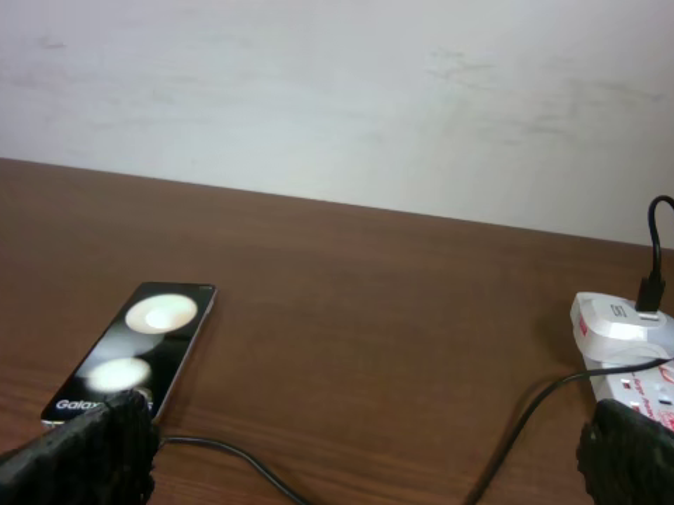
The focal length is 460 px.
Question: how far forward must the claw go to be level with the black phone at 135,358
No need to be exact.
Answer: 8 inches

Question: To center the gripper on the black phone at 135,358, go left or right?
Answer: Left

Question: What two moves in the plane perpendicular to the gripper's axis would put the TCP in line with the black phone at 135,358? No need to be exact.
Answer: 7 inches left, then 5 inches down

